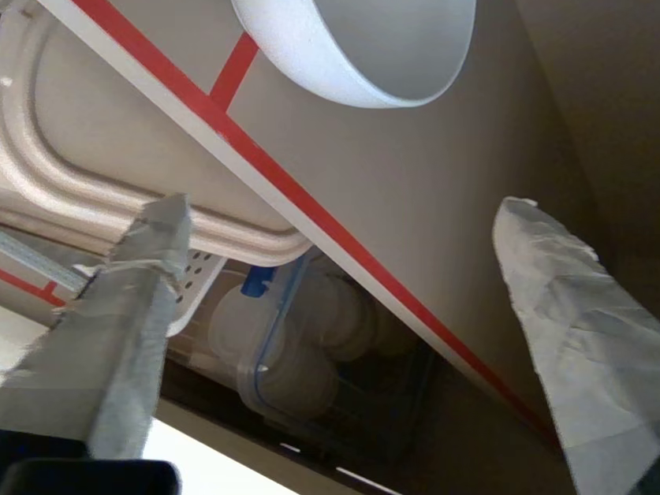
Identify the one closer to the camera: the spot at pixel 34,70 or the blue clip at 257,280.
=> the spot at pixel 34,70
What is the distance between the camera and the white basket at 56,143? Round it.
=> 24 centimeters
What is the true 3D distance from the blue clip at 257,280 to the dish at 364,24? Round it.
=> 34 centimeters
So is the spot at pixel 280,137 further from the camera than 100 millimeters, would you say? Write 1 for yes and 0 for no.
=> 1
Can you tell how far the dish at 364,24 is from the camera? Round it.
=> 21 centimeters
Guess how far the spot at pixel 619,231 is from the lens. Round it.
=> 59 centimeters
